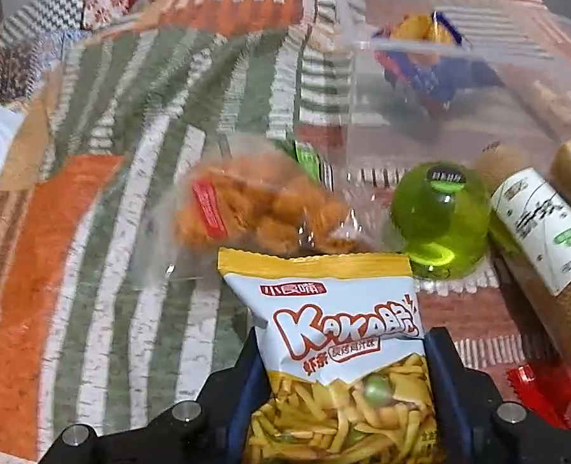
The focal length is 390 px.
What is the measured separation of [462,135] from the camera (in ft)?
0.582

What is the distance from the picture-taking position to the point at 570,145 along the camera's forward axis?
0.125 meters

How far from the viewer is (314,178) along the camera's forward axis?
0.166 meters

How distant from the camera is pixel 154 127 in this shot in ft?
0.677

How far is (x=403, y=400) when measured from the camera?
3.48 inches

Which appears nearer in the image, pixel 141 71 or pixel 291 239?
pixel 291 239

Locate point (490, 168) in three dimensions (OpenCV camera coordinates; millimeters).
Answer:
(94, -30, 161)

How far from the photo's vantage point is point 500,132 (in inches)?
6.83

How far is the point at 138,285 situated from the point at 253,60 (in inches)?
6.97

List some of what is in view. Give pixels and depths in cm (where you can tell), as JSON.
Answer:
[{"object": "blue snack bag", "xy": [436, 68], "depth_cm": 15.0}, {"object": "clear plastic bin", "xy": [510, 82]}, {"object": "green round jar", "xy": [440, 222], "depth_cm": 14.5}, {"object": "orange puff bag", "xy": [256, 210], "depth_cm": 15.2}]

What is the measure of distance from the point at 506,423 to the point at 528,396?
72 mm

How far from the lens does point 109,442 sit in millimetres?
70

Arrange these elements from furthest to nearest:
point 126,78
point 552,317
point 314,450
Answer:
point 126,78
point 552,317
point 314,450

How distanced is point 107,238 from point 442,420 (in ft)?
0.528

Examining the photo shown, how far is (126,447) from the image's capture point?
0.224 ft

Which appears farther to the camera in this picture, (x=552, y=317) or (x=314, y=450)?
(x=552, y=317)

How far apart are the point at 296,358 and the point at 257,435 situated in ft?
0.075

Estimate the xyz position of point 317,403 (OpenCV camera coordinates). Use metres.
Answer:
(0.007, 0.042, 0.089)
